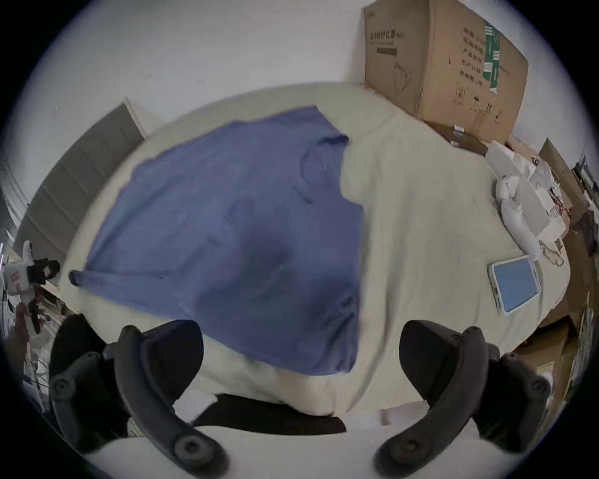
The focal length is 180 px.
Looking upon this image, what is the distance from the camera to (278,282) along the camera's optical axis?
171mm

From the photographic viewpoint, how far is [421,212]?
199 millimetres

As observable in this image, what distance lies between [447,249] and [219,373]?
0.944ft

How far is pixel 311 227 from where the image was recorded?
19.8cm

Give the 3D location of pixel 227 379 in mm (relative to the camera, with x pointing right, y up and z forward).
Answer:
(-69, -133, 126)

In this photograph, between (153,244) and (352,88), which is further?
(352,88)

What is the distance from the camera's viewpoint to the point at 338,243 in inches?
7.24

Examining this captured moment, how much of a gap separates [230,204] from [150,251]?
182 millimetres

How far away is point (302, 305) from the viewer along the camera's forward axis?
152mm

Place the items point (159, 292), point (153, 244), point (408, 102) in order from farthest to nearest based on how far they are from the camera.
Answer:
point (408, 102) > point (153, 244) > point (159, 292)

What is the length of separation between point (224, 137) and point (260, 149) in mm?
152

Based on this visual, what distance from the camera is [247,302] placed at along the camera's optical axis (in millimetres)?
173

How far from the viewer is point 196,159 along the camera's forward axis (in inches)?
13.08

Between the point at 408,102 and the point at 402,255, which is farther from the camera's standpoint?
the point at 408,102

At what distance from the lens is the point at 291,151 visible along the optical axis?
0.284 m

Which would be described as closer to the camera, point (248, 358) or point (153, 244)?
point (248, 358)

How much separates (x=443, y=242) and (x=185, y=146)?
60.8cm

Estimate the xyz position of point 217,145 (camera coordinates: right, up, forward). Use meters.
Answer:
(-0.192, 0.220, 0.348)

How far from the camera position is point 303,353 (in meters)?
0.132

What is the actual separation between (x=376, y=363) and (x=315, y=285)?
9.5cm

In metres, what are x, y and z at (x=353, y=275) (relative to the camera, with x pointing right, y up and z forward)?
(0.053, -0.035, 0.166)

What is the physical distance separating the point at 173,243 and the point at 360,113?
20.89 inches

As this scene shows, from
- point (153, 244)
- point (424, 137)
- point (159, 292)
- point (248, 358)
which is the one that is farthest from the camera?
point (424, 137)
